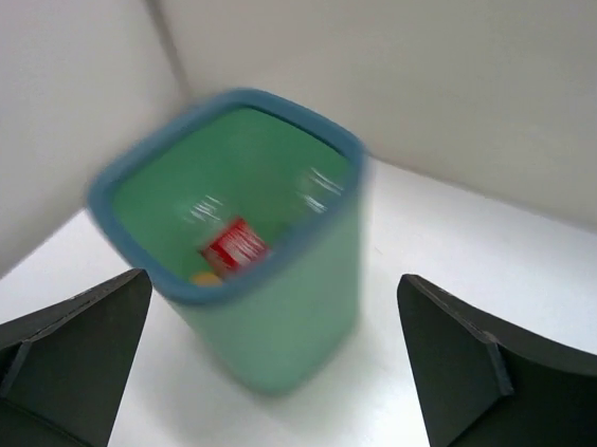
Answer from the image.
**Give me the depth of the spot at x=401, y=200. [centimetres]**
Maybe 65.1 centimetres.

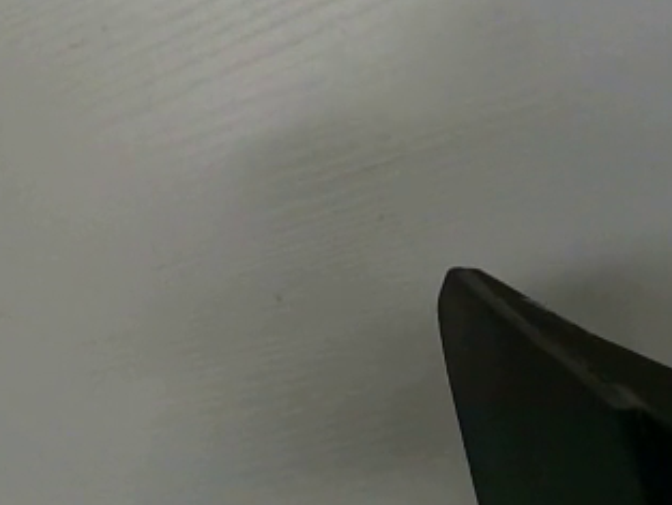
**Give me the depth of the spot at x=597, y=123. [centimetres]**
Maybe 23.8 centimetres.

